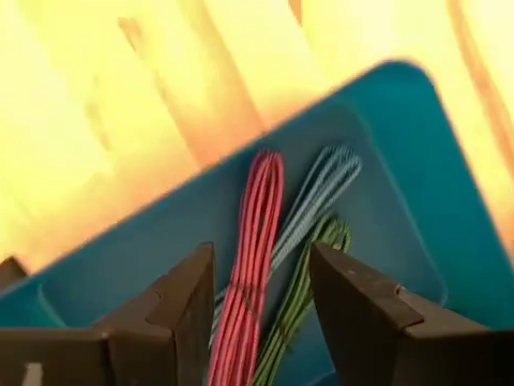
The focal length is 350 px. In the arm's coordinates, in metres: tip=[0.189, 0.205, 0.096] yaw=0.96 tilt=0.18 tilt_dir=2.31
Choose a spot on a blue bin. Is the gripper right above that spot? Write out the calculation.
Blue bin: at (411, 205)
Going straight down, the gripper lands at: (247, 197)
Gap right in the picture: about 0.108 m
Gap up in the picture: about -0.008 m
Picture right, in the arm's axes = (cos(yaw), sin(yaw)) = (cos(0.96), sin(0.96)) = (0.574, 0.819)
Picture up, in the arm's axes = (-sin(yaw), cos(yaw)) = (-0.819, 0.574)
Move = gap right * picture right + gap up * picture up = 0.108 * (0.574, 0.819) + (-0.008) * (-0.819, 0.574) = (0.069, 0.084) m
Target = tip + move = (0.189, 0.205) + (0.069, 0.084) = (0.258, 0.289) m
Distance to move = sqrt(0.069^2 + 0.084^2) = 0.109 m
Lined up (within 0.02 m)? 0.109 >= 0.02, so no
